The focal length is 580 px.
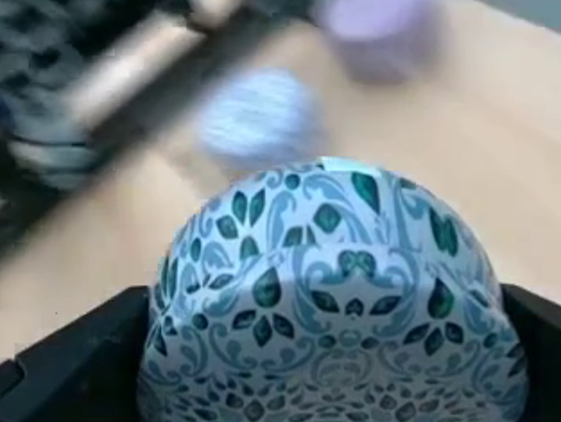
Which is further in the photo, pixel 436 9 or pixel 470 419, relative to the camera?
pixel 436 9

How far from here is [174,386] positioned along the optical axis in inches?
3.33

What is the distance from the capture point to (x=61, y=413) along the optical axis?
0.222 ft

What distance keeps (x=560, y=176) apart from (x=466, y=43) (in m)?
0.104

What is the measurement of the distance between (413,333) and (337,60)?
0.924ft

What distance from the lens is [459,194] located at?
0.280 meters

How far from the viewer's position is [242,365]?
0.080 meters

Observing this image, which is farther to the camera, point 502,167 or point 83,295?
point 83,295

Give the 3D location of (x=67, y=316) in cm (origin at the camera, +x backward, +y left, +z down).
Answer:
(-54.7, 20.5, 10.1)

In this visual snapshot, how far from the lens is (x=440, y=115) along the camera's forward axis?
0.311 meters

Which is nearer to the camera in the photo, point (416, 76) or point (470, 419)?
point (470, 419)

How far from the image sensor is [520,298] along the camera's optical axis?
0.324 feet

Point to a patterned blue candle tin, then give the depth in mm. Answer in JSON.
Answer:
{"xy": [327, 320], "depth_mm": 76}

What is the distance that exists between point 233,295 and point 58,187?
2.005 ft

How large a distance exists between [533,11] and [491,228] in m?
1.646

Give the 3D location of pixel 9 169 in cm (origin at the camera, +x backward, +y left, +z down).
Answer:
(-59.9, 28.6, -4.4)

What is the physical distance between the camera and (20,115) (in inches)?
27.43

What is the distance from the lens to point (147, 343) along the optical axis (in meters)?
0.087
